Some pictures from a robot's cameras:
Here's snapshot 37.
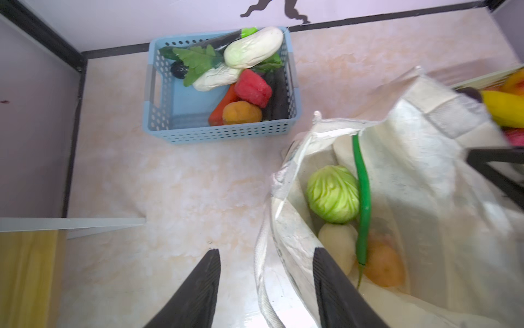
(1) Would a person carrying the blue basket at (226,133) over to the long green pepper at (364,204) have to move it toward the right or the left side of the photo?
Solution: right
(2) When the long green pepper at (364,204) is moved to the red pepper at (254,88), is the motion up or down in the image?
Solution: up
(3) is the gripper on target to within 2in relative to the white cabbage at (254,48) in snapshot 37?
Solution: no
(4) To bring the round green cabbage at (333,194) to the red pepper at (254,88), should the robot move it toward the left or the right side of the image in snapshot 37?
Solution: left
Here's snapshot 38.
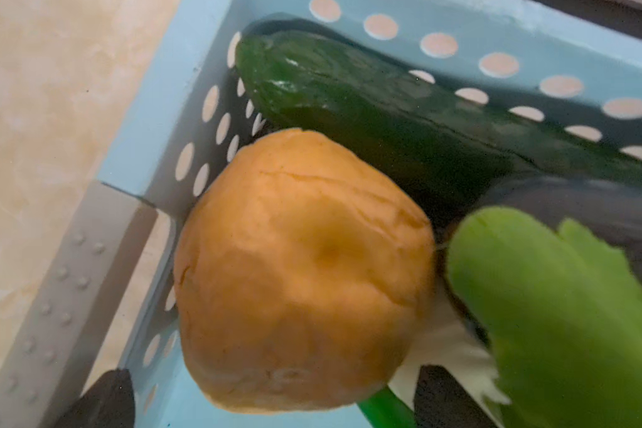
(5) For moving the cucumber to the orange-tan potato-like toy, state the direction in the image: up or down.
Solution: down
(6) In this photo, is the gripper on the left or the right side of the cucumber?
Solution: left
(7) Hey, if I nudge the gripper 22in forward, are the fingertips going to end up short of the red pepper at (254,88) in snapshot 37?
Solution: no
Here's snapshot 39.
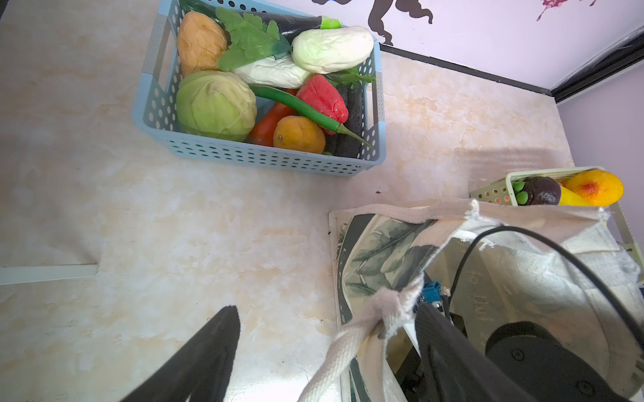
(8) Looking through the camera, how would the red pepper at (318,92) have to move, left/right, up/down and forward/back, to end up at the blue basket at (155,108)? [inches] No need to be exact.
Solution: 7 to the left, 2 down, 2 back
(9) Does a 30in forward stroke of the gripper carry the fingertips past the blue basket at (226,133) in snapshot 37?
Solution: yes
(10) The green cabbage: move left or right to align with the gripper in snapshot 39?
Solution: right
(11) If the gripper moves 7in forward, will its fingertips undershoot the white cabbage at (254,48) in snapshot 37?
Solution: yes
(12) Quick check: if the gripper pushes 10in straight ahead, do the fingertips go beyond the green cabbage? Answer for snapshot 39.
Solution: yes
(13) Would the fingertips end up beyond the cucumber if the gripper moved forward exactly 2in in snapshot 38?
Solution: yes
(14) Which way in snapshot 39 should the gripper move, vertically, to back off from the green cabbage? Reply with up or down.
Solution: down
